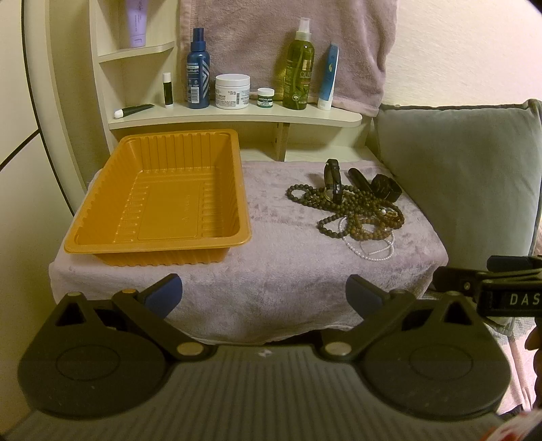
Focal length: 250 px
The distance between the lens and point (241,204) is 28 cm.
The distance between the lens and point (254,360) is 5 cm.
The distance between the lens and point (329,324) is 34 cm.
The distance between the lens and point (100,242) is 27 cm.
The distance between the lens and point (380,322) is 7 cm.
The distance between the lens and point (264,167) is 45 cm.
